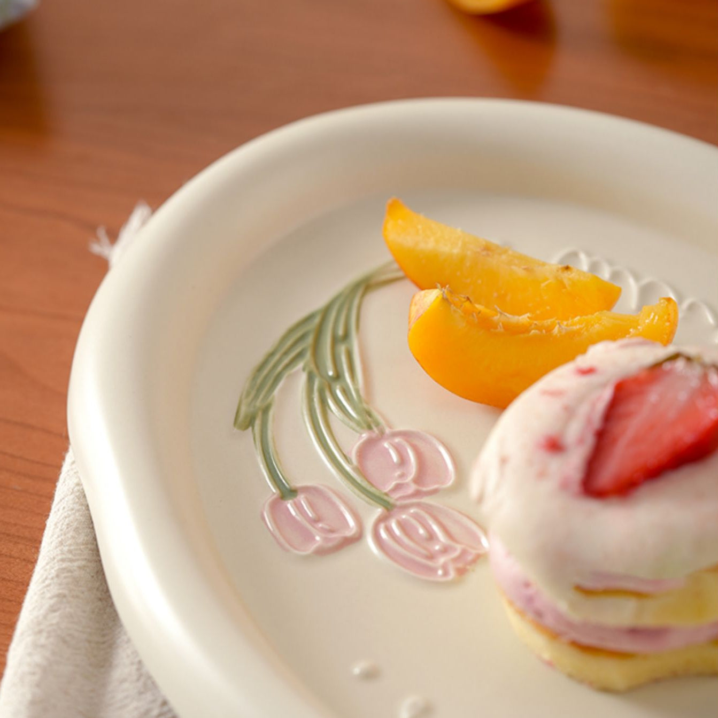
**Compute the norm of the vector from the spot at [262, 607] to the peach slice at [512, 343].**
7.9 centimeters.

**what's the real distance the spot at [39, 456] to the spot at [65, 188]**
10.9 centimeters.

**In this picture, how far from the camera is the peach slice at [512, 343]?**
32.9 centimeters.

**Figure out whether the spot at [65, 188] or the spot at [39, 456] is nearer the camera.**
The spot at [39, 456].

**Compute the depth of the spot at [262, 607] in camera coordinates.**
30.2 centimeters.

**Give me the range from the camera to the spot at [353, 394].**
34.2 centimeters.

